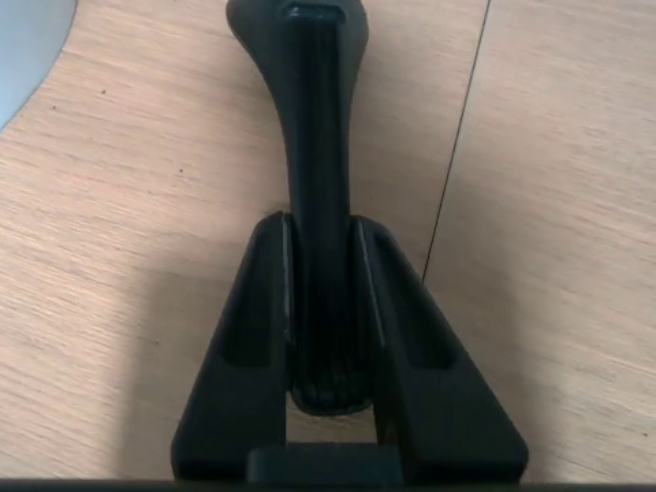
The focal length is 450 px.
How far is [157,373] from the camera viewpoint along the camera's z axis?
0.436 ft

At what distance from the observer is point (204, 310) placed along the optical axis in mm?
140

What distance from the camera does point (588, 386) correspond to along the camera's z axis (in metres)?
0.145

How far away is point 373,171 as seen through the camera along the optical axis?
16.3cm

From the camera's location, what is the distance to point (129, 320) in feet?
0.441

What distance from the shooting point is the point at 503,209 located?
0.161 meters

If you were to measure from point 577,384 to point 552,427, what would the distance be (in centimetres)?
1.5

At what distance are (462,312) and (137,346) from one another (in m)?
0.105

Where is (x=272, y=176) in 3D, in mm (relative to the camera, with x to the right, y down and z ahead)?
(-19, -24, 152)

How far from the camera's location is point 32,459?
0.125 meters

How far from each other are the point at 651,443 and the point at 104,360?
0.169 metres

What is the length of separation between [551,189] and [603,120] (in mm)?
35

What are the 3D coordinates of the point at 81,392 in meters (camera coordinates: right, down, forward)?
(-0.076, 0.046, 0.131)

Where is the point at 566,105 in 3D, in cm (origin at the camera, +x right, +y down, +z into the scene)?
(8.8, -5.2, 17.4)

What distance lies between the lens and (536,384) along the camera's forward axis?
0.146 metres

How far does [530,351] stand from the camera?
0.148 meters

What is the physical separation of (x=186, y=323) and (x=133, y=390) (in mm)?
26
